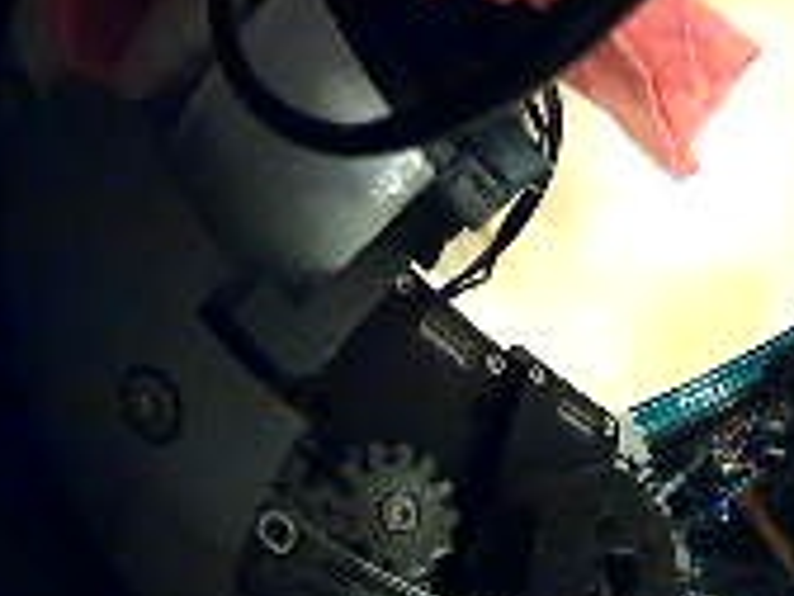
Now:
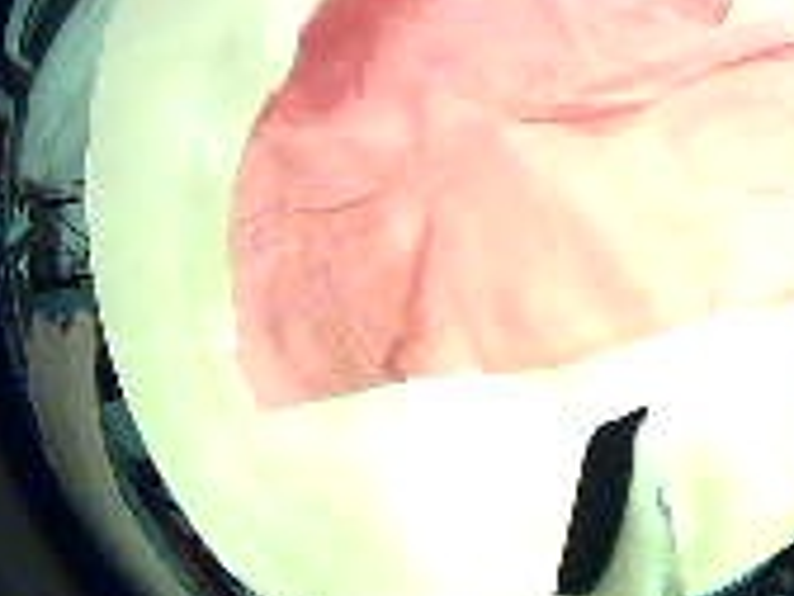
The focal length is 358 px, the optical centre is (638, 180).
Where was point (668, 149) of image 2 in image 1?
out of view
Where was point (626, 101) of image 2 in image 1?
out of view
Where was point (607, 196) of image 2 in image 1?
out of view
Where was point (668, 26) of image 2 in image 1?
out of view
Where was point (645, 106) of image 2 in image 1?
out of view
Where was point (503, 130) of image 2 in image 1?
out of view
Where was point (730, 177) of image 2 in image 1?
out of view
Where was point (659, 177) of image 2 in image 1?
out of view
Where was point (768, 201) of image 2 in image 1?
out of view
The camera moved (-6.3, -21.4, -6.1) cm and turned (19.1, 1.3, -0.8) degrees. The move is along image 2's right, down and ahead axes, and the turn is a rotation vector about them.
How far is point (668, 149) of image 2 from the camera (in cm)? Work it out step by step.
In image 1: out of view, so can't triangulate
Estimated depth ≈ 24.0 cm
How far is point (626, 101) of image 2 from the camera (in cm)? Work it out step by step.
In image 1: out of view, so can't triangulate
Estimated depth ≈ 22.3 cm
